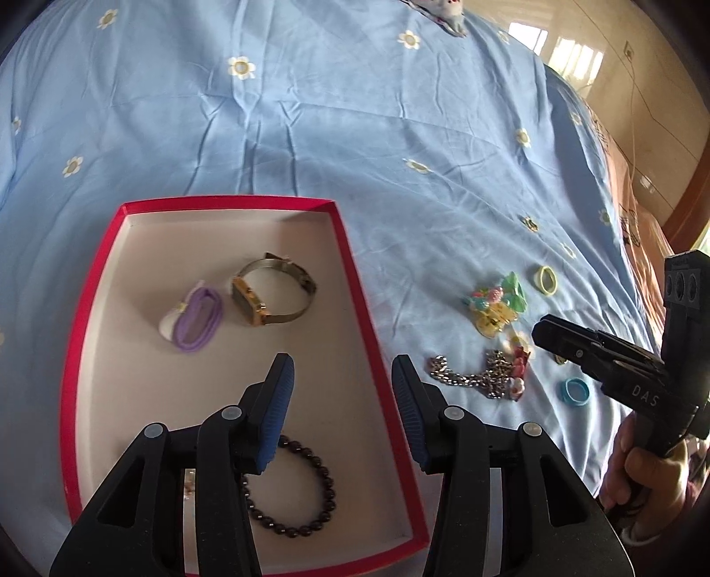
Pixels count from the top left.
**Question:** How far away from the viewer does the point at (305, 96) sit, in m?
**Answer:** approx. 0.361 m

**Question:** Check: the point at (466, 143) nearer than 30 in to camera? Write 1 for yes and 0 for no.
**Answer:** 1

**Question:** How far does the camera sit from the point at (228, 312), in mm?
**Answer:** approx. 189 mm

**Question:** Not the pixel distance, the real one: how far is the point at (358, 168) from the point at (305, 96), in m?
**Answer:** approx. 0.174 m

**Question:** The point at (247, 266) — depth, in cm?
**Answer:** approx. 20.2 cm

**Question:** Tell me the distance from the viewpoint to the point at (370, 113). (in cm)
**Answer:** approx. 40.0 cm

